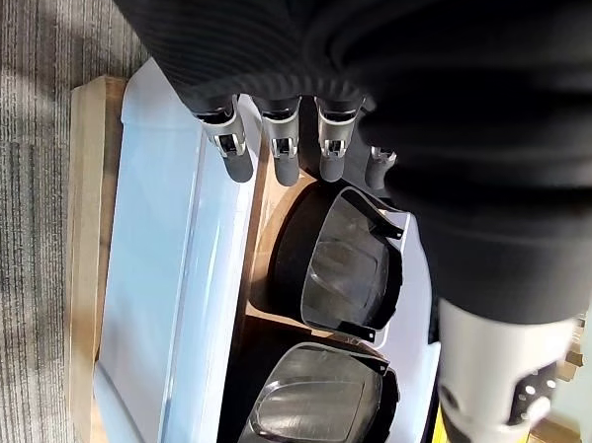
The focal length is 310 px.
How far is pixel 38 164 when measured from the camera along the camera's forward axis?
546mm

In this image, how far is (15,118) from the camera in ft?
1.704

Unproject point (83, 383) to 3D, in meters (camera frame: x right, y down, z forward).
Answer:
(-0.325, 0.249, 0.465)

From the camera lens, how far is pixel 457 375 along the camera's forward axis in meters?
0.068

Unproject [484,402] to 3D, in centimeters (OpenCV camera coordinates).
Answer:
(4.1, 4.0, 6.4)

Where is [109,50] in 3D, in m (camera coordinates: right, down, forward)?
(-0.336, -0.307, 0.590)

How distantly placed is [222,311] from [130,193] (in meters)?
0.276

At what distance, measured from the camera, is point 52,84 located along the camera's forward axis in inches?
21.44

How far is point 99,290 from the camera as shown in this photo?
0.429 m

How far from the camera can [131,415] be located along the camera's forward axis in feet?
1.044

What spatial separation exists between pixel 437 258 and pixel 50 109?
2.250 ft

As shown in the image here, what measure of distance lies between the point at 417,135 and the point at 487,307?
3.5 cm

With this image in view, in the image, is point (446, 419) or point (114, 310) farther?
point (114, 310)

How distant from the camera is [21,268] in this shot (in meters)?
0.548

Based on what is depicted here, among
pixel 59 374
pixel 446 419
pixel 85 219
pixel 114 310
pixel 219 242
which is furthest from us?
pixel 59 374

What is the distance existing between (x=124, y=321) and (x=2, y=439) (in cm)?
49.3

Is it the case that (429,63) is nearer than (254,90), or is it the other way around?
(429,63)

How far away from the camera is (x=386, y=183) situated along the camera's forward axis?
73 millimetres

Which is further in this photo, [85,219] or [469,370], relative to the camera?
[85,219]

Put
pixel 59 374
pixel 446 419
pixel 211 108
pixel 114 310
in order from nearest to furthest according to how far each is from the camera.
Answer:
pixel 446 419
pixel 211 108
pixel 114 310
pixel 59 374

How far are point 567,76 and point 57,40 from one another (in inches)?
28.24

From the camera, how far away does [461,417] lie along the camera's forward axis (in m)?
0.070
